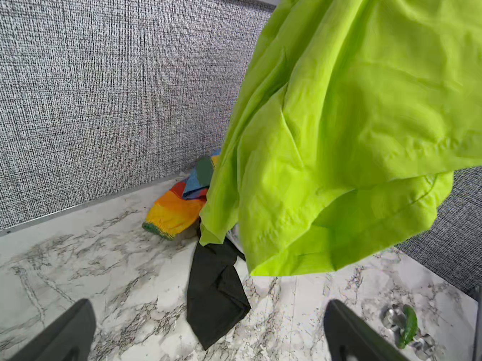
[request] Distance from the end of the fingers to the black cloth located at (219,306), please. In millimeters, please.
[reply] 371 mm
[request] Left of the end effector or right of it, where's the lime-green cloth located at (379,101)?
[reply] Right
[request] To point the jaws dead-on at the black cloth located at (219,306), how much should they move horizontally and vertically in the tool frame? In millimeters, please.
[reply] Right: 24 mm, down: 298 mm
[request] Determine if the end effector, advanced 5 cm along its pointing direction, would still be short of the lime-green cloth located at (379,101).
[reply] Yep
